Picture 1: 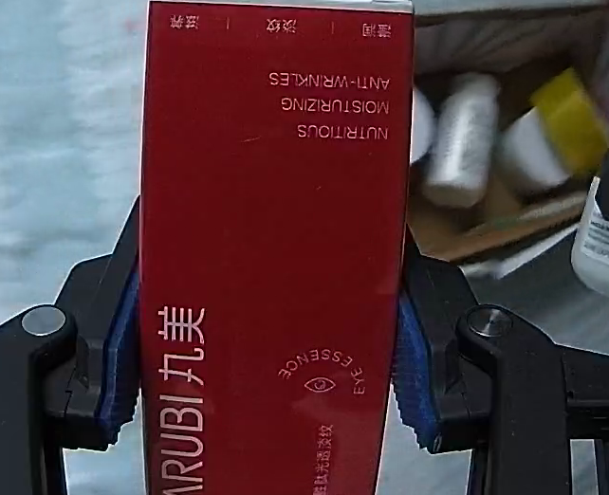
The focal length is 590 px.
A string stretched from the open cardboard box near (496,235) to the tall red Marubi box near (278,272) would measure 339 mm.
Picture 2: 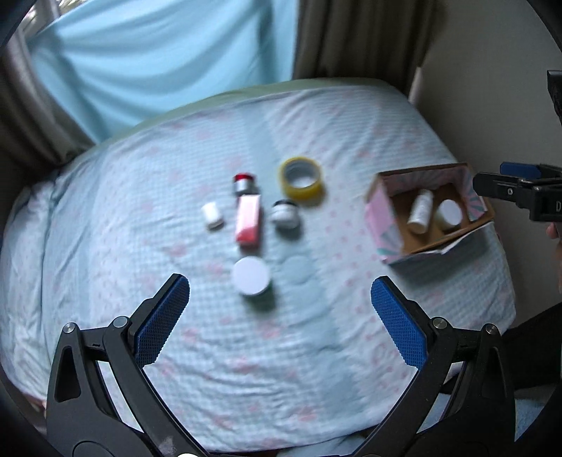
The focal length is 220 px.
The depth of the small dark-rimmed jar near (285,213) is 427 mm.
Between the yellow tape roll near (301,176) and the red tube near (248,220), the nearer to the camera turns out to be the red tube.
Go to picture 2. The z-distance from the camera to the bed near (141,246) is 447 mm.
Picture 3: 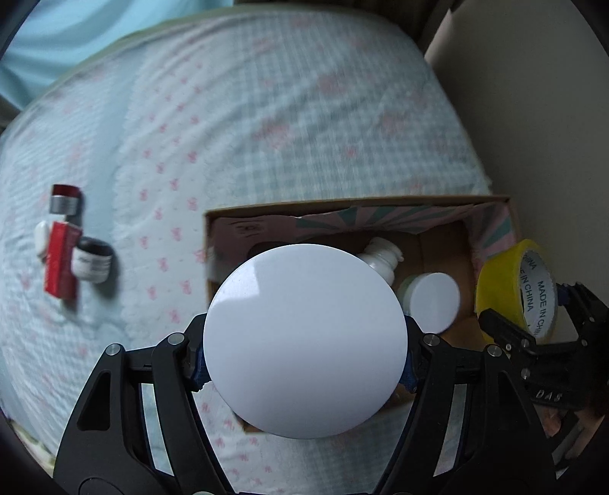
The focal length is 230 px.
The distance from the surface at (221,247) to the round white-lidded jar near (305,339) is 117 mm.
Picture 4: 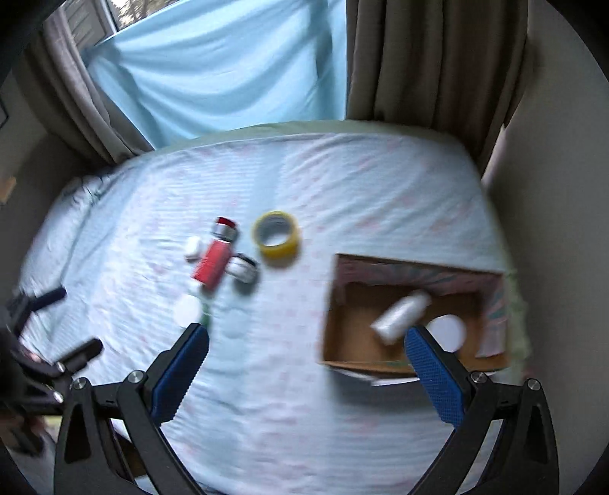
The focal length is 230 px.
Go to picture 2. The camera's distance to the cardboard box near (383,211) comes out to 390 mm.
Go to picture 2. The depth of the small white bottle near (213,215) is 461 mm.
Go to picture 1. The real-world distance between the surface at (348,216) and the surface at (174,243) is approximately 26 mm.
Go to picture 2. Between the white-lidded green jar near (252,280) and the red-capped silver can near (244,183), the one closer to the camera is the white-lidded green jar.
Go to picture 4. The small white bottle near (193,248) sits 521 mm from the camera.
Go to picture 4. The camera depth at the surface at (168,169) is 698 mm.
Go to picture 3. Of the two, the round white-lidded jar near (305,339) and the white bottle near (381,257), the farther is the white bottle.
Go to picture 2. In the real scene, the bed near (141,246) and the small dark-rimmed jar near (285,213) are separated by 360 mm, point to point.
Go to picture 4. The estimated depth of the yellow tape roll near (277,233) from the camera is 519 mm.
